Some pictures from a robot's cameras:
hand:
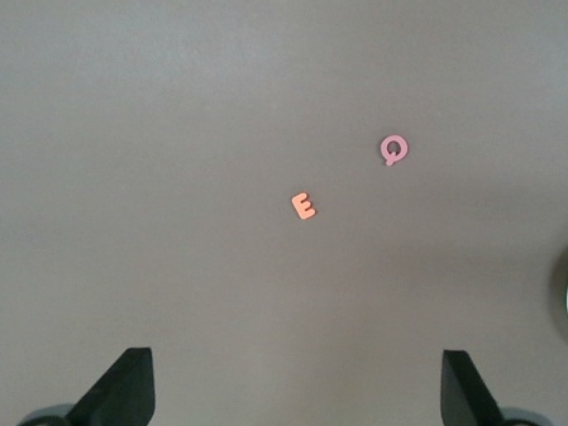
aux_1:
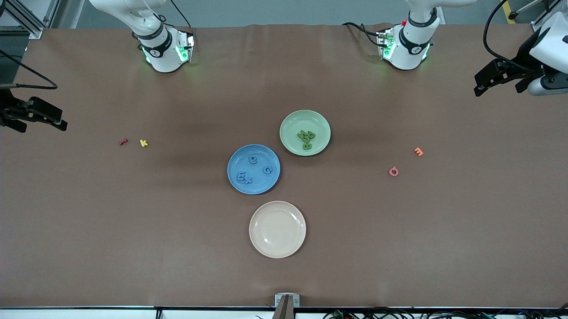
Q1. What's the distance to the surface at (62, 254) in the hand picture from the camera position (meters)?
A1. About 0.694 m.

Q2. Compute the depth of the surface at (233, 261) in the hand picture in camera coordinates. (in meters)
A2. Somewhere near 0.666 m.

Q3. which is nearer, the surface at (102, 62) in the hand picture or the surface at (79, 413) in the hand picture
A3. I'd say the surface at (79, 413) in the hand picture.

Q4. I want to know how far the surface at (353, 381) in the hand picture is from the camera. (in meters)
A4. Somewhere near 0.682 m.

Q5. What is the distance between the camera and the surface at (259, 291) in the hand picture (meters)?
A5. About 0.670 m.

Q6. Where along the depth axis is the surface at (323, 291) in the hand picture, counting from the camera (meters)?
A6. That's 0.659 m.

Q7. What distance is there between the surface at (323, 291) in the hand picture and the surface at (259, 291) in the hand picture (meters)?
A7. Close to 0.085 m.

